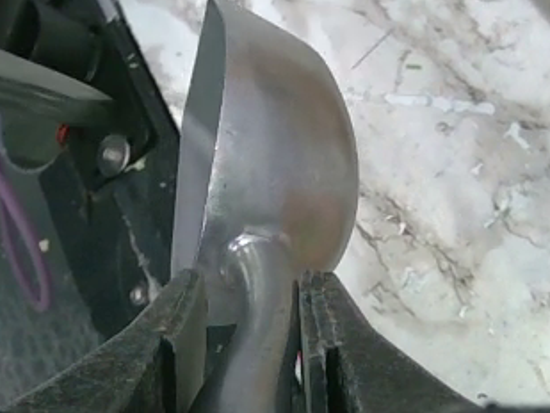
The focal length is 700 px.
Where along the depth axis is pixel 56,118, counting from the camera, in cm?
Approx. 17.5 centimeters.
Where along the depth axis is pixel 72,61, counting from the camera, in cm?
Approx. 49.1 centimeters.
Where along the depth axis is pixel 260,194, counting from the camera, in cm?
Approx. 15.6 centimeters.
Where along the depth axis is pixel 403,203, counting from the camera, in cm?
Approx. 38.1 centimeters.
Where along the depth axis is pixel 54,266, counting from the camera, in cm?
Approx. 52.0 centimeters.
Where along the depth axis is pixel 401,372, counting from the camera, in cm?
Approx. 8.9 centimeters.
